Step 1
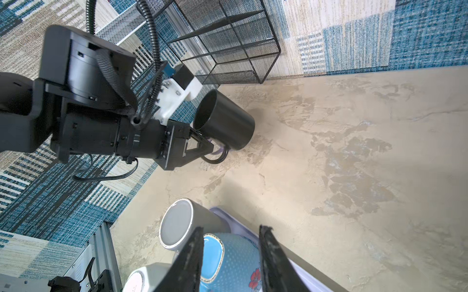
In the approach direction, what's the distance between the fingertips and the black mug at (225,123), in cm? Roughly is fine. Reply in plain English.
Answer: The black mug at (225,123) is 22 centimeters ahead.
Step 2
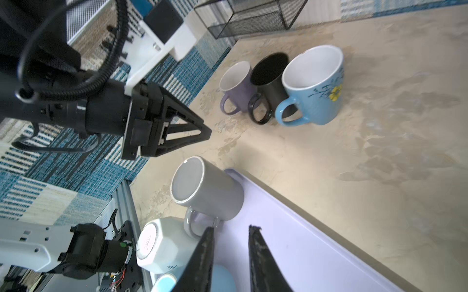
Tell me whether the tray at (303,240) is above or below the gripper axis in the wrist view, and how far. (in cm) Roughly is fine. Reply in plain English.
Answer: Estimate: 13 centimeters down.
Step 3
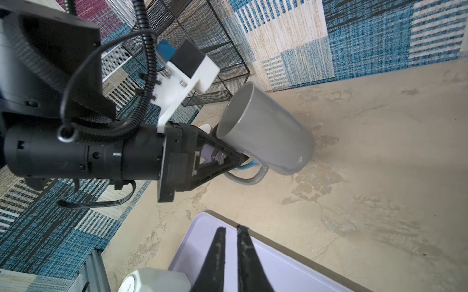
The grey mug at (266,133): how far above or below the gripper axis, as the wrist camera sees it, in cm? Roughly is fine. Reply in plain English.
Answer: You need 1 centimeter up.
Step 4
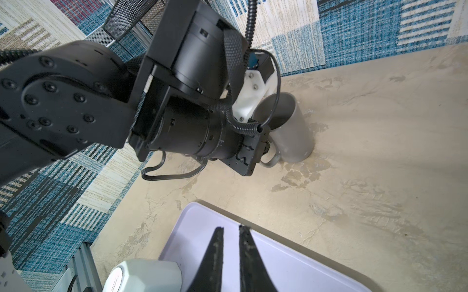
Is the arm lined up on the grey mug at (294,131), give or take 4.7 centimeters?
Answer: Nope
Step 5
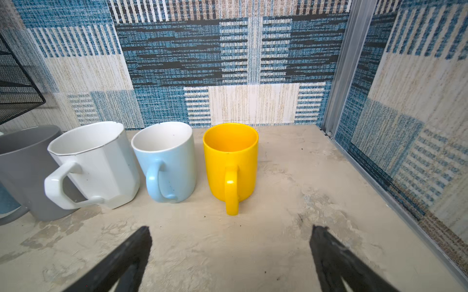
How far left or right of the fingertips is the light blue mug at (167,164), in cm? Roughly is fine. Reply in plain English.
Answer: It's 8 centimeters to the left.
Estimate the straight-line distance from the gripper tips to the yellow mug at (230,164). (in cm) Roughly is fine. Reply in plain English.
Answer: About 12 centimeters from the yellow mug at (230,164).
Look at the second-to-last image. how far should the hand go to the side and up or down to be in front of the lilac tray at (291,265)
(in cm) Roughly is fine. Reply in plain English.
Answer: Move the gripper 9 centimeters to the right and 17 centimeters down.
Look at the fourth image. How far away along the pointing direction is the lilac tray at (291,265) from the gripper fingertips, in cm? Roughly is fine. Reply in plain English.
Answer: About 8 centimeters, forward only.
